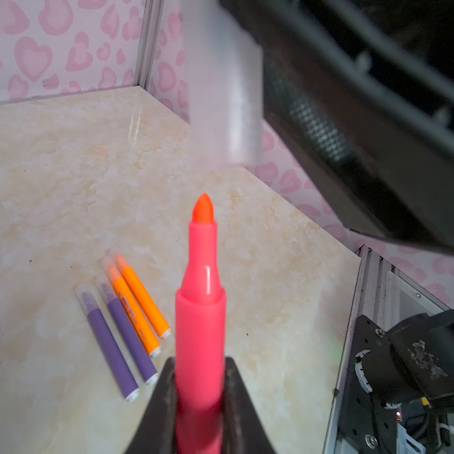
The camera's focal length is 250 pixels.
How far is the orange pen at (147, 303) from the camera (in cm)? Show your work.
True size ≈ 13.4 cm
Edges: (112, 248), (168, 337)
Size in pixels = √((168 − 112)² + (337 − 248)²) = 105 px
Depth = focal length × true size ÷ size in pixels = 250 × 13.4 ÷ 105 = 31.9 cm
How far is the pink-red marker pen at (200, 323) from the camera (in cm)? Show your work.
True size ≈ 1.5 cm
Edges: (175, 323), (225, 324)
Size in pixels = √((225 − 175)² + (324 − 323)²) = 50 px
Depth = focal length × true size ÷ size in pixels = 250 × 1.5 ÷ 50 = 7.5 cm
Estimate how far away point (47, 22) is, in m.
0.486
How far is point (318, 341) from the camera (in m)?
0.388
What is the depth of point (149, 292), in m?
0.342
